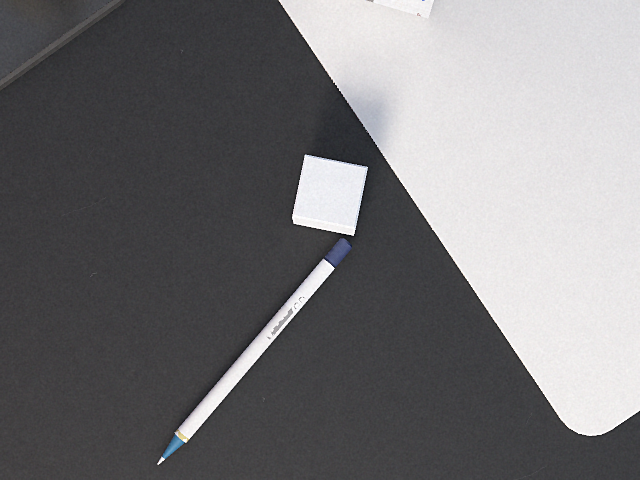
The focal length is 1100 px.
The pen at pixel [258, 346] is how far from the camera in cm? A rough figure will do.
50 cm

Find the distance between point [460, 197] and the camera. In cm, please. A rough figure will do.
51 cm

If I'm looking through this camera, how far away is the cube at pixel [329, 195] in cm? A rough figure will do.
48 cm

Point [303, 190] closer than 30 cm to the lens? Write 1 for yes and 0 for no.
0

